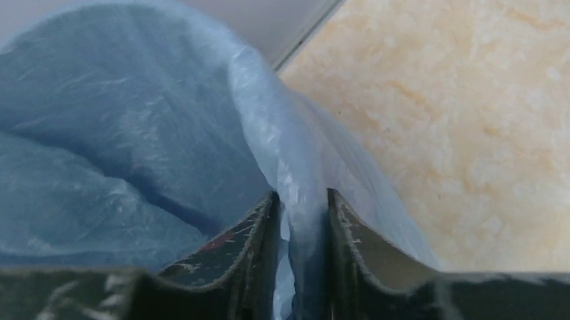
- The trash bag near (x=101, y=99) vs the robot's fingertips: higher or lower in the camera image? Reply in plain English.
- In the camera image, the trash bag near (x=101, y=99) appears higher than the robot's fingertips.
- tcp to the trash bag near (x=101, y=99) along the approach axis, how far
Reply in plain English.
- Looking down the gripper's axis, the fingertips are behind the trash bag near (x=101, y=99) by 3 inches.
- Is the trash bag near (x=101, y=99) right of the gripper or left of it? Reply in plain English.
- With respect to the fingers, the trash bag near (x=101, y=99) is located on the left.
